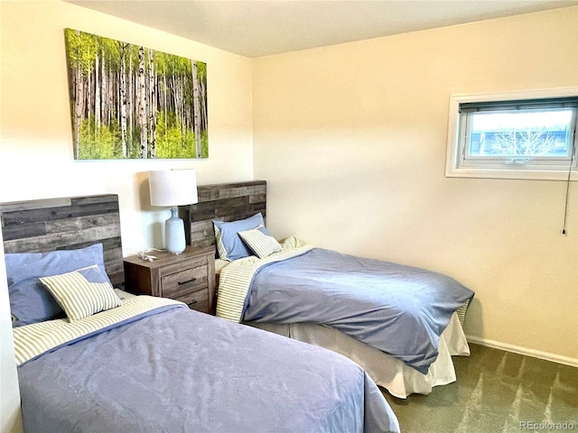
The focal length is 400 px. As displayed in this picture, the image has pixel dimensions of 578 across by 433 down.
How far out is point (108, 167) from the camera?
9.12 feet

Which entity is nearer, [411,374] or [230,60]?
[411,374]

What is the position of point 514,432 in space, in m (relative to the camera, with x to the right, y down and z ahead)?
(1.18, 1.13, 2.11)

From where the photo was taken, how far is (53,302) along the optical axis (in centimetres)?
214

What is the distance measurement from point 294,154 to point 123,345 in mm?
2419

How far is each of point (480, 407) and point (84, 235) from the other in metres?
2.59

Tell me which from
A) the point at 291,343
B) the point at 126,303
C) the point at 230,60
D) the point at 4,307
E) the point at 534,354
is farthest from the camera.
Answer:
the point at 230,60

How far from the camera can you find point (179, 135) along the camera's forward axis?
3.22 metres

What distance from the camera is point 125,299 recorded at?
7.88 ft

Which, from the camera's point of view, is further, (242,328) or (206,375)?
(242,328)

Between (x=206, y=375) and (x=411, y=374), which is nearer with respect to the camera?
(x=206, y=375)

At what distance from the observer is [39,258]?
7.28ft

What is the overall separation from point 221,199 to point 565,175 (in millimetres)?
2564

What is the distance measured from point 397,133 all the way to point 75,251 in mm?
2485

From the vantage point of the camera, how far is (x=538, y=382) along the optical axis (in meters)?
2.56

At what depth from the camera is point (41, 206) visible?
91.0 inches

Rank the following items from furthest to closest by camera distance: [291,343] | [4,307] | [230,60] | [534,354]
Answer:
[230,60] > [534,354] > [291,343] > [4,307]

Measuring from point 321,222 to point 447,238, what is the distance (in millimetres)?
1111

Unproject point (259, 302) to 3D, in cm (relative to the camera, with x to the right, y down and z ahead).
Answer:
(-21, 61, 283)

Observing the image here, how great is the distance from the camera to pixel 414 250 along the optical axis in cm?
329

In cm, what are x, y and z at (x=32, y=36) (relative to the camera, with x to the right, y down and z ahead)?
(-148, -104, 231)

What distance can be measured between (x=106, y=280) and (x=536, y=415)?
2.55 meters

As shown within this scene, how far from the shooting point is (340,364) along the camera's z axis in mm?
1731
